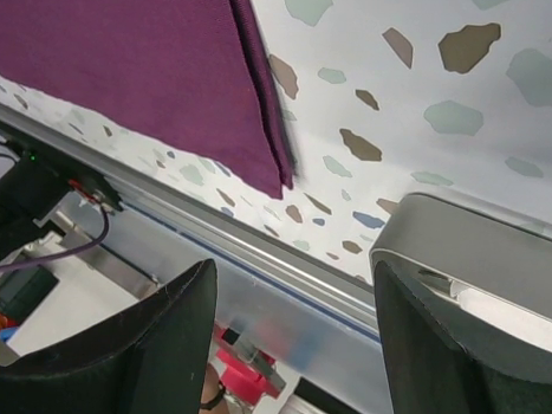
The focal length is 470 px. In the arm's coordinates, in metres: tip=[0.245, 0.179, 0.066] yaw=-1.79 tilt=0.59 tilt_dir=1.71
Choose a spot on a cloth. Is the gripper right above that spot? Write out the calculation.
Cloth: pixel (122, 18)
Going straight down, the gripper lands at: (381, 138)
Error right in the image ~ -0.126 m
Error up in the image ~ 0.003 m
Image right, in the arm's axes = (cos(yaw), sin(yaw)) = (cos(-1.79), sin(-1.79)) = (-0.217, -0.976)
Image up, in the arm's axes = (-sin(yaw), cos(yaw)) = (0.976, -0.217)
Move = error right * image right + error up * image up = -0.126 * (-0.217, -0.976) + 0.003 * (0.976, -0.217) = (0.030, 0.122) m
Goal = tip + move = (0.245, 0.179) + (0.030, 0.122) = (0.275, 0.301) m
Length of the move = sqrt(0.030**2 + 0.122**2) = 0.126 m
Lined up (within 0.02 m)? 0.126 >= 0.02, so no
